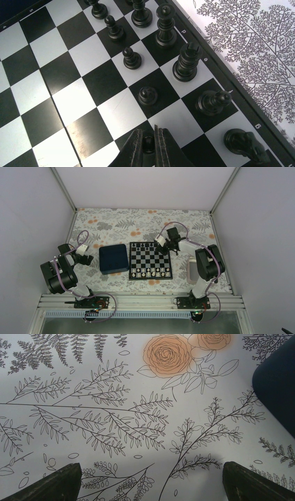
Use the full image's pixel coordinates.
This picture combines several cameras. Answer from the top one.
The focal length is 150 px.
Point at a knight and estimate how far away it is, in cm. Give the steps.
Pixel: (244, 143)
Opposite edges: (224, 134), (267, 154)
Apparent span = √((267 − 224)² + (154 − 134)²) = 47 px
Physical span ≈ 3.1 cm
Distance = focal length × physical span ÷ apparent span = 150 × 3.1 ÷ 47 = 9.9 cm
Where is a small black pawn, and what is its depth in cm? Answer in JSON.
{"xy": [149, 141], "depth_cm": 8.6}
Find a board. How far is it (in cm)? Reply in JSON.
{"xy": [41, 69], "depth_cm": 14.1}
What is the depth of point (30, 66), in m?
0.143
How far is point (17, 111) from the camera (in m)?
0.134
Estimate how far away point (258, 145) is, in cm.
8.2
